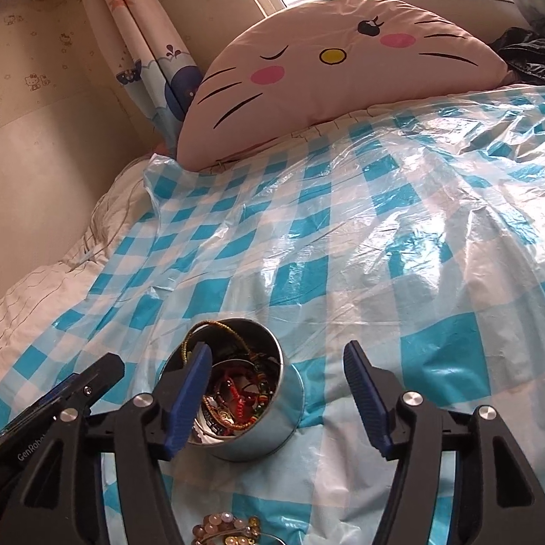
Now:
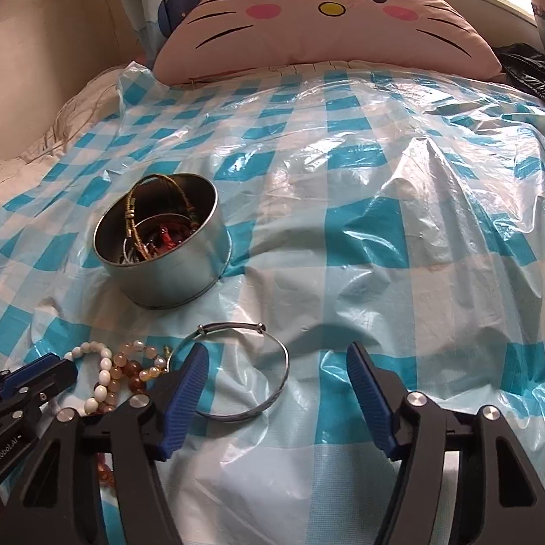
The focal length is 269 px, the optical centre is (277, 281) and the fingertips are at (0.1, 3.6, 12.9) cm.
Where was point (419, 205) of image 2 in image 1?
[496, 314]
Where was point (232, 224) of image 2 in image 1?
[301, 360]
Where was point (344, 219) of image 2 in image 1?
[422, 353]
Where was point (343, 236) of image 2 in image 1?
[422, 376]
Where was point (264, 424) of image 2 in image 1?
out of view
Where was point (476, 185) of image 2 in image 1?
[543, 251]
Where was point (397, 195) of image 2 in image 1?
[472, 307]
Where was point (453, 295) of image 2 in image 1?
[533, 417]
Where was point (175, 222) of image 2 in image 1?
[239, 366]
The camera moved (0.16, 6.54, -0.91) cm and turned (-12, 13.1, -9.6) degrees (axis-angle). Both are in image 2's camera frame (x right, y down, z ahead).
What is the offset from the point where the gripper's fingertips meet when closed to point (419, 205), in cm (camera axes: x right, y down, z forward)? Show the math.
Match in image 1: (496, 314)
Lens distortion: too large to triangulate
Estimated depth ~ 16.9 cm
Right of the camera ~ 10.2 cm
Down from the camera ~ -5.5 cm
From the fingertips = (right, down, depth) - fingertips = (10.2, -5.5, 16.9) - (0.1, 3.6, 12.9) = (10.1, -9.1, 4.0) cm
Would the fingertips close on that exact spot? no
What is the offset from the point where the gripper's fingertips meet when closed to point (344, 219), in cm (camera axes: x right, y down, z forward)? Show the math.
Match in image 1: (422, 353)
Lens distortion: too large to triangulate
Estimated depth ~ 17.7 cm
Right of the camera ~ 4.6 cm
Down from the camera ~ -4.3 cm
From the fingertips = (right, down, depth) - fingertips = (4.6, -4.3, 17.7) - (0.1, 3.6, 12.9) = (4.5, -7.9, 4.8) cm
Would the fingertips close on that exact spot? no
